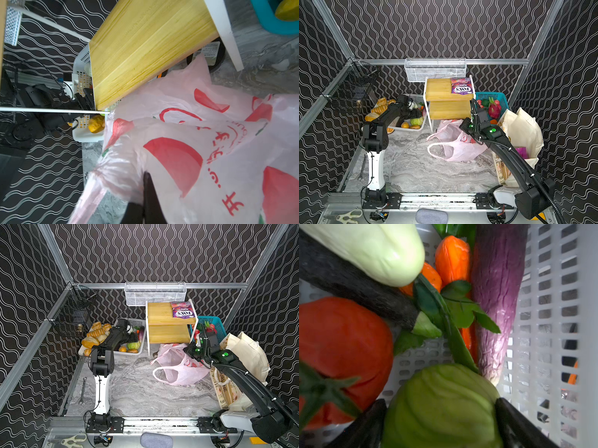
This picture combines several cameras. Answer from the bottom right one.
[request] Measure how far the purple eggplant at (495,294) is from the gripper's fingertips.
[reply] 9.0 cm.
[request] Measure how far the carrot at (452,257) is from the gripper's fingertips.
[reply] 11.1 cm.
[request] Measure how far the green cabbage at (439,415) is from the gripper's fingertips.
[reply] 2.5 cm.
